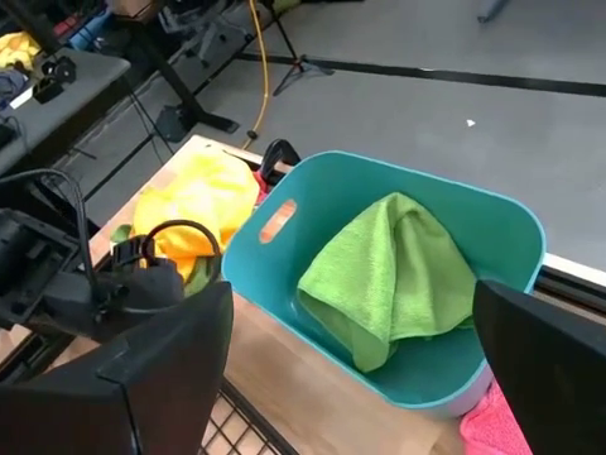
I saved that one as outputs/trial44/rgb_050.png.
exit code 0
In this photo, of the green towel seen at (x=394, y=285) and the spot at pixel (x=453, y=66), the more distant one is the spot at pixel (x=453, y=66).
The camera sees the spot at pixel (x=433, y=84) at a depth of 206 cm.
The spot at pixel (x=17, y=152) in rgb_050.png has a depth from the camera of 87 cm.
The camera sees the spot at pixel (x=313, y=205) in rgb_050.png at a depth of 49 cm.
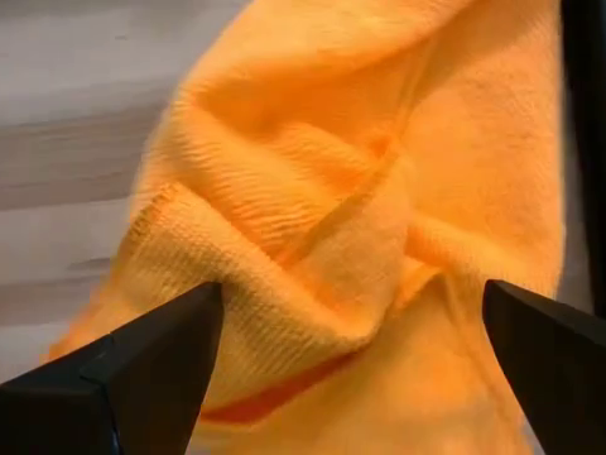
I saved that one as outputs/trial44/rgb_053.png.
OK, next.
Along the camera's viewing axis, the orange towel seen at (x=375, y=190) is 12 cm out.
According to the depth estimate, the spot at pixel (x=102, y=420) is 6 cm from the camera.
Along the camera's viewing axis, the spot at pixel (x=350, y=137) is 14 cm out.
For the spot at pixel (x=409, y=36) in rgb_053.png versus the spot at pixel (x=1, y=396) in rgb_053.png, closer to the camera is the spot at pixel (x=1, y=396) in rgb_053.png.
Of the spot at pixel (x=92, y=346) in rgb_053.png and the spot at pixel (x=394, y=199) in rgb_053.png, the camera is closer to the spot at pixel (x=92, y=346) in rgb_053.png.
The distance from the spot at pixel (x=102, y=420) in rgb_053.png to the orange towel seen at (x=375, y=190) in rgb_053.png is 9 cm.
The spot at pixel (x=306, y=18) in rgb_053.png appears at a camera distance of 13 cm.
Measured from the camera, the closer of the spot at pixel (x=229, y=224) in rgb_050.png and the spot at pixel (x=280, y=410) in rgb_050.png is the spot at pixel (x=280, y=410) in rgb_050.png.
